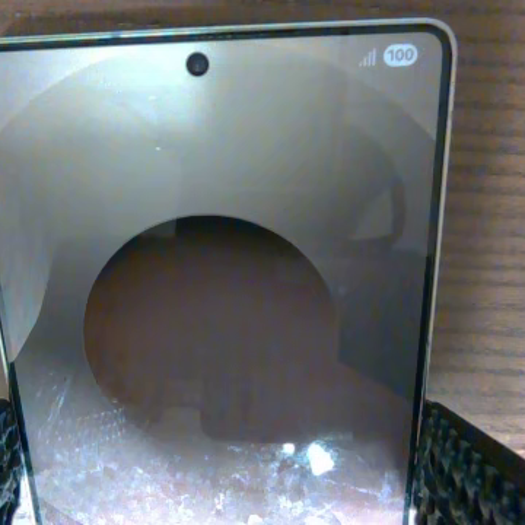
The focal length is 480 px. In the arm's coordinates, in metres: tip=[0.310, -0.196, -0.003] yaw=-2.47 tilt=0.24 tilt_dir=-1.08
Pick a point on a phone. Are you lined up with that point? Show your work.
Phone: at (207, 162)
Spot straight below the gripper: (215, 431)
Error right in the picture: about -0.001 m
Error up in the picture: about 0.053 m
Picture right, in the arm's axes = (cos(yaw), sin(yaw)) = (cos(-2.47), sin(-2.47)) = (-0.783, -0.622)
Picture up, in the arm's axes = (-sin(yaw), cos(yaw)) = (0.622, -0.783)
Move = error right * picture right + error up * picture up = -0.001 * (-0.783, -0.622) + 0.053 * (0.622, -0.783) = (0.034, -0.041) m
Goal = tip + move = (0.310, -0.196) + (0.034, -0.041) = (0.344, -0.237) m
Length of the move = sqrt(0.034^2 + (-0.041)^2) = 0.053 m
Lined up (within 0.02 m)? 0.053 >= 0.02, so no
